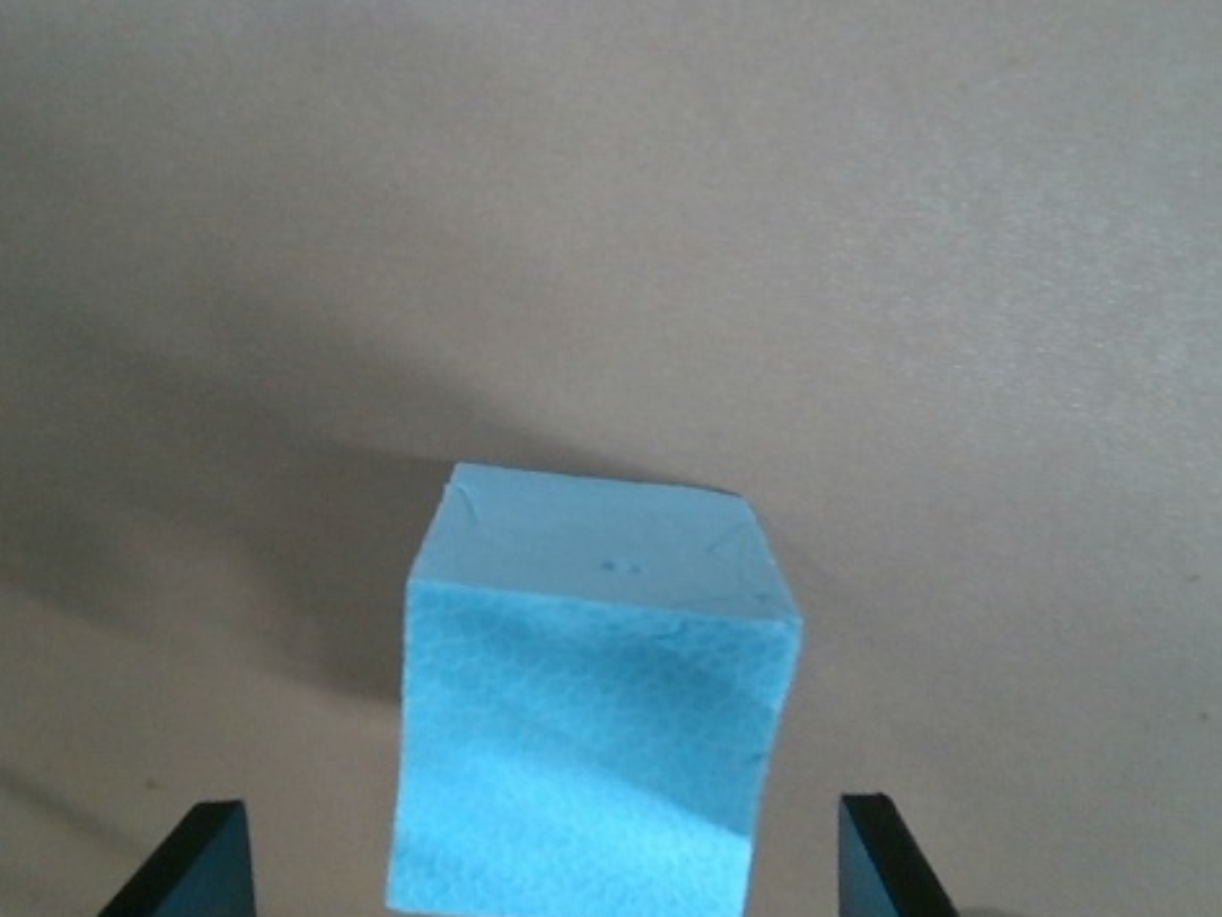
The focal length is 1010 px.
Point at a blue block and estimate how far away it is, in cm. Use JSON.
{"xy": [601, 630], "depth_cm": 14.2}
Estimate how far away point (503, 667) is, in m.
0.143
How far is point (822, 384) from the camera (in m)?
0.194
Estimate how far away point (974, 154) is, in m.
0.182
